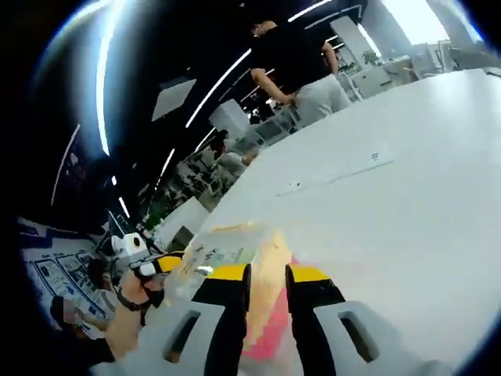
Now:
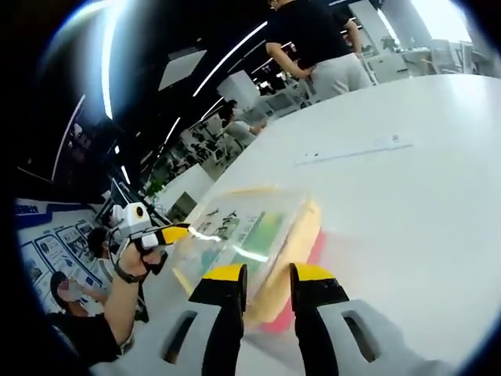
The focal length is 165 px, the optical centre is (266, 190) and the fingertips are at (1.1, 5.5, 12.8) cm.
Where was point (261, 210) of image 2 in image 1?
[240, 246]
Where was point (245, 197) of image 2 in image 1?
[225, 234]
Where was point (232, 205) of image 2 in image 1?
[214, 242]
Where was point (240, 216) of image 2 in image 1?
[223, 252]
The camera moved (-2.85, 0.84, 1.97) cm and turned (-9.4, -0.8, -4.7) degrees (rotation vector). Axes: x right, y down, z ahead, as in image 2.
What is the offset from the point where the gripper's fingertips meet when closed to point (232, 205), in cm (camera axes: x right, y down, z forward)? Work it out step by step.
Match in image 1: (214, 242)
Lens distortion: too large to triangulate
Depth by eye ≈ 22.6 cm
Right of the camera ≈ -4.7 cm
Down from the camera ≈ 2.2 cm
From the fingertips = (right, down, depth) − fingertips = (-4.7, 2.2, 22.6) − (1.1, 5.5, 12.8) = (-5.8, -3.3, 9.8) cm
Is that point where the fingertips would close? no
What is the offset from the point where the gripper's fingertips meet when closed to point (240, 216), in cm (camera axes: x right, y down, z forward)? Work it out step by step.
Match in image 1: (223, 252)
Lens distortion: too large to triangulate
Depth by eye ≈ 19.3 cm
Right of the camera ≈ -3.1 cm
Down from the camera ≈ 3.2 cm
From the fingertips = (right, down, depth) − fingertips = (-3.1, 3.2, 19.3) − (1.1, 5.5, 12.8) = (-4.2, -2.3, 6.5) cm
Is that point where the fingertips would close? no
